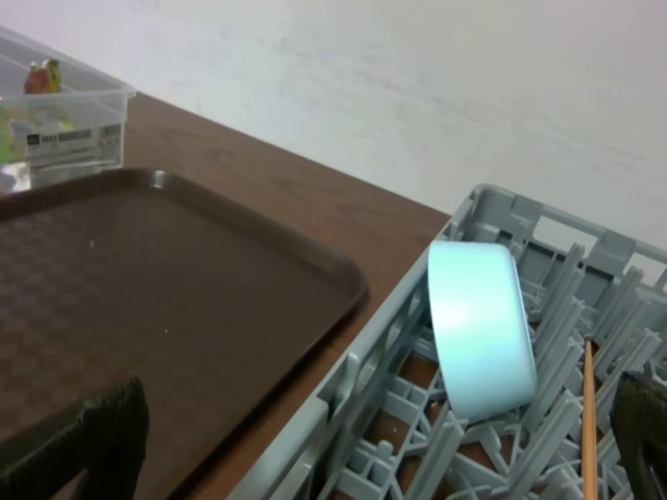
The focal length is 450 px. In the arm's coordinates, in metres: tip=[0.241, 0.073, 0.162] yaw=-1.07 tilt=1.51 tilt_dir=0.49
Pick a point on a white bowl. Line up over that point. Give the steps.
White bowl: at (478, 327)
Where the gripper would land: below the picture
Gap right in the picture ≈ 0.066 m
Gap up in the picture ≈ 0.127 m
Picture right, in the arm's axes = (cos(yaw), sin(yaw)) = (cos(-1.07), sin(-1.07)) = (0.480, -0.877)
Picture up, in the arm's axes = (-sin(yaw), cos(yaw)) = (0.877, 0.480)
Move = gap right · picture right + gap up · picture up = 0.066 · (0.480, -0.877) + 0.127 · (0.877, 0.480) = (0.143, 0.003) m
Target = tip + move = (0.241, 0.073) + (0.143, 0.003) = (0.384, 0.076) m
Length of the move = √(0.143² + 0.003²) = 0.143 m
Lined up to begin with (within 0.02 m)? 0.143 ≥ 0.02, so no
